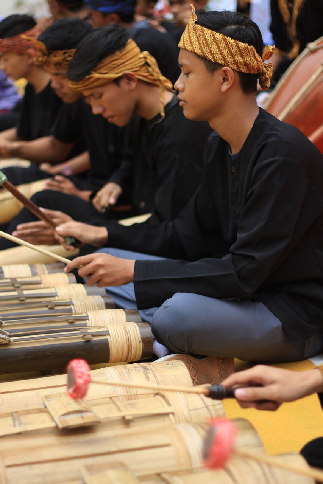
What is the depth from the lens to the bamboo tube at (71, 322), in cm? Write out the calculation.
Opposite edges: (1, 327), (138, 314)
True size across the line of sight ~ 28.2 cm
Apparent size = sqrt((138 - 1)**2 + (327 - 314)**2) = 138 px
Focal length ~ 1260 px
Distance = focal length * true size / apparent size = 1260 * 28.2 / 138 = 257.5 cm
